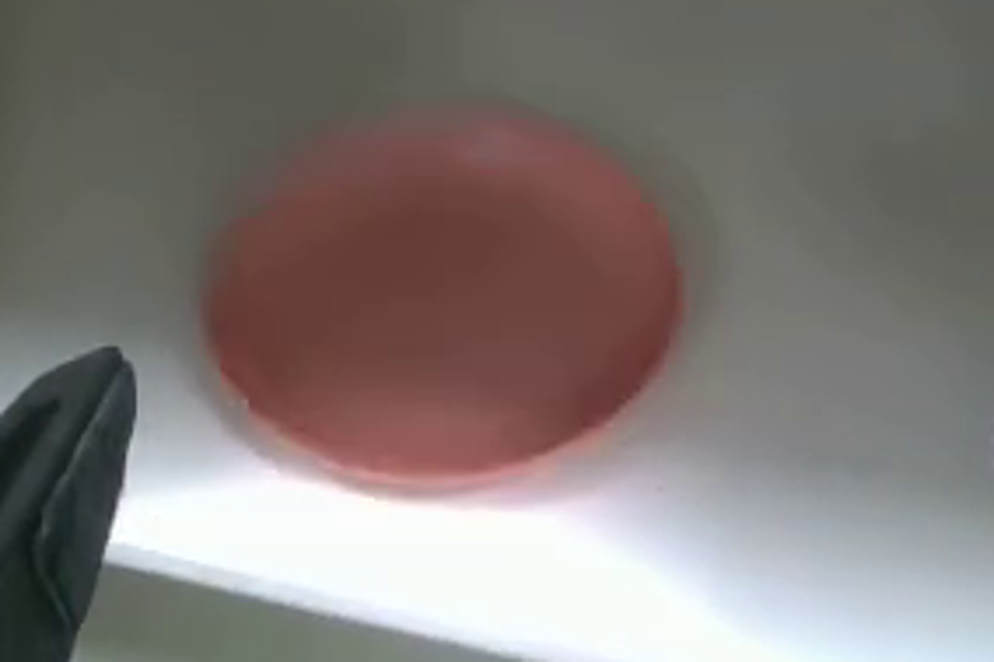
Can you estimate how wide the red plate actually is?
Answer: approximately 16.9 centimetres
